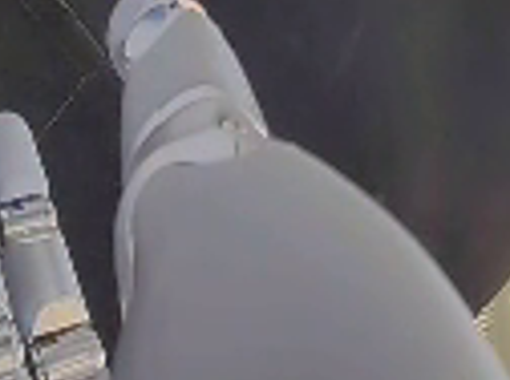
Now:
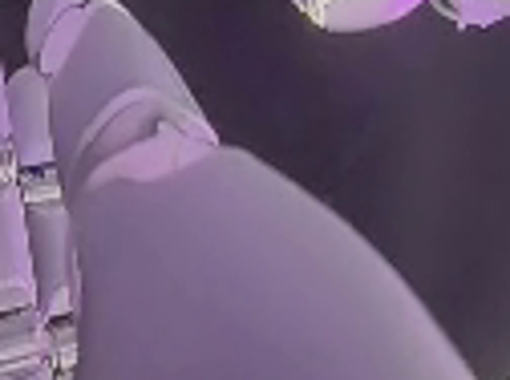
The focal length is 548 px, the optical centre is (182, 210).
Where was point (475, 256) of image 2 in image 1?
[478, 143]
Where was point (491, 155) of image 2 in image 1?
[488, 38]
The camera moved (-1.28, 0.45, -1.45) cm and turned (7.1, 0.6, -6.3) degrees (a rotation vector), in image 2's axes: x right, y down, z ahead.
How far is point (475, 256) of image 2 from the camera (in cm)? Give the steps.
Same point in image 1: (478, 143)
Lens distortion: too large to triangulate
Estimated depth: about 96.1 cm
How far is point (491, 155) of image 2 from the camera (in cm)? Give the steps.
Same point in image 1: (488, 38)
Lens distortion: too large to triangulate
Estimated depth: about 89.9 cm
